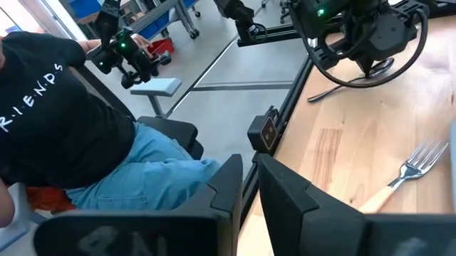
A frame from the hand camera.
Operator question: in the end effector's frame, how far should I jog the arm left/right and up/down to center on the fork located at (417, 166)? It's 22.7 cm right and 9.2 cm down in the gripper's frame.
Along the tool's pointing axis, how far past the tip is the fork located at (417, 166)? I'd say 15.8 cm.
